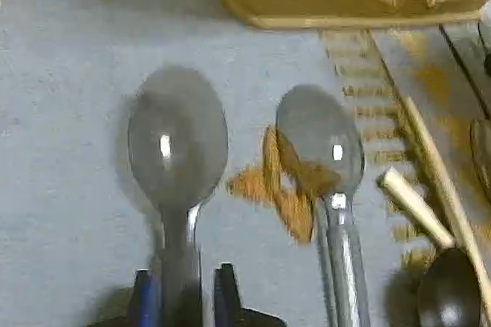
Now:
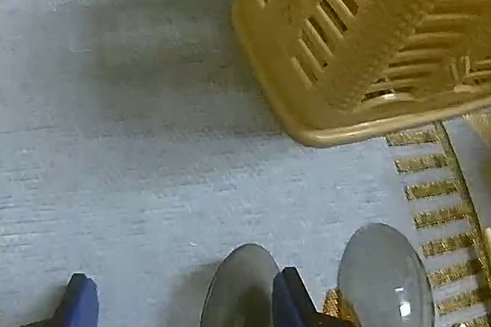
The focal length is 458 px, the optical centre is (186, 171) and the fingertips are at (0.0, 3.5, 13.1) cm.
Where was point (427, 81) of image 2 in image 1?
out of view
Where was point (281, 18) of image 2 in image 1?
out of view
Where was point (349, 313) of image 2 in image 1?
[285, 145]
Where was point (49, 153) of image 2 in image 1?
[47, 19]
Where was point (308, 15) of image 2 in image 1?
out of view
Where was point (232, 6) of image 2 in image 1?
out of view
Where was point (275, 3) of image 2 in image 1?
out of view
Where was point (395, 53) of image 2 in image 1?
out of view
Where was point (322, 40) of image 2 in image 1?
out of view
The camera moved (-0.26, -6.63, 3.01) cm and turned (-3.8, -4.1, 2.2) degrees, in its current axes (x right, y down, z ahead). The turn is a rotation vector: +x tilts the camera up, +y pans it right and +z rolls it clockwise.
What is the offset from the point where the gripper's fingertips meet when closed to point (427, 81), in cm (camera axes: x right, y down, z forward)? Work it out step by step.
Match in image 1: out of view, so can't triangulate
Depth by eye ≈ 13.3 cm
Right of the camera ≈ 7.9 cm
Down from the camera ≈ -2.9 cm
Offset = (right, down, depth) − fingertips = (7.9, -2.9, 13.3) − (0.0, 3.5, 13.1) = (7.9, -6.4, 0.2) cm
If I closed now, would that point be between the fingertips? no
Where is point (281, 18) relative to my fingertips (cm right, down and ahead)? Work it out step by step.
Match in image 1: out of view, so can't triangulate
Depth by eye ≈ 13.6 cm
Right of the camera ≈ 3.0 cm
Down from the camera ≈ -4.8 cm
Offset = (right, down, depth) − fingertips = (3.0, -4.8, 13.6) − (0.0, 3.5, 13.1) = (3.0, -8.3, 0.5) cm
If I closed now, would that point be between the fingertips? no
